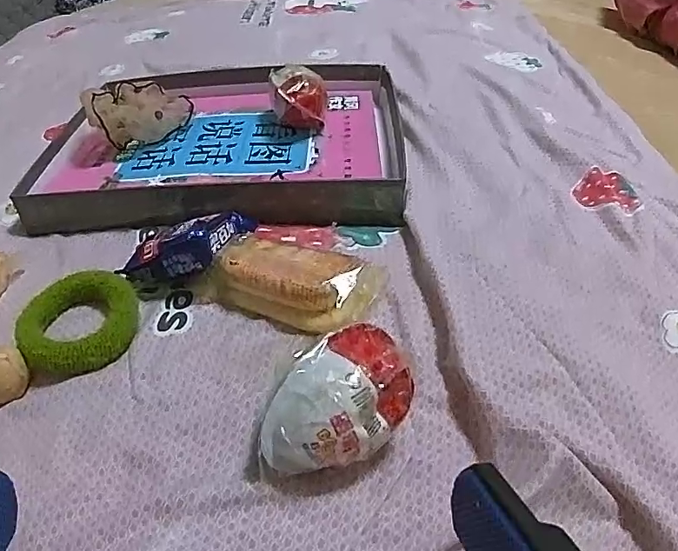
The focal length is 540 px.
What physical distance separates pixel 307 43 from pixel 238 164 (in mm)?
301

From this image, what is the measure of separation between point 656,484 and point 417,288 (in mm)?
170

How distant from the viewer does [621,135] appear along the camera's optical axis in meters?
0.477

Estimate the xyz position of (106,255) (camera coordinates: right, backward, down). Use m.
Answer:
(-0.161, -0.348, -0.015)

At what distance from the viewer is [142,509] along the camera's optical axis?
0.194 metres

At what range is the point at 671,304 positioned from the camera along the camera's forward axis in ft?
0.948

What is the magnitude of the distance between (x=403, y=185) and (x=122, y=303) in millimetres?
197

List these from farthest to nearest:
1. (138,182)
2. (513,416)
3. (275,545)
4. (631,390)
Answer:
(138,182) → (631,390) → (513,416) → (275,545)

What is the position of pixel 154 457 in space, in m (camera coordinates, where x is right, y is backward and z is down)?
(-0.080, -0.216, 0.080)

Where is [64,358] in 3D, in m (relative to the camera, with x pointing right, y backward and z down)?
(-0.140, -0.247, 0.042)

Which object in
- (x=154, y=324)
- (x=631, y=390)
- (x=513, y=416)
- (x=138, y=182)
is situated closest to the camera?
(x=513, y=416)

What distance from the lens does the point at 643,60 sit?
0.708m

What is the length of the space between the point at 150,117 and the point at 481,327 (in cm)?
33.9

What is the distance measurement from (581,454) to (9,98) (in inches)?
28.81

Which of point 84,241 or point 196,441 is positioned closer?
point 196,441

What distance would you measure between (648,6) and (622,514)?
2.882 ft

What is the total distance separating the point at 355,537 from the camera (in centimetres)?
19.4

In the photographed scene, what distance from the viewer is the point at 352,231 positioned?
1.191ft

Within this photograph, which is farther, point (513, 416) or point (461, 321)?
point (461, 321)

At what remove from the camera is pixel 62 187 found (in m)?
0.414

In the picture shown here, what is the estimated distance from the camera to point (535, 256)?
1.066ft

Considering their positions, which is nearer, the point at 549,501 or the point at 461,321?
the point at 549,501

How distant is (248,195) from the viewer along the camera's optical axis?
1.183ft
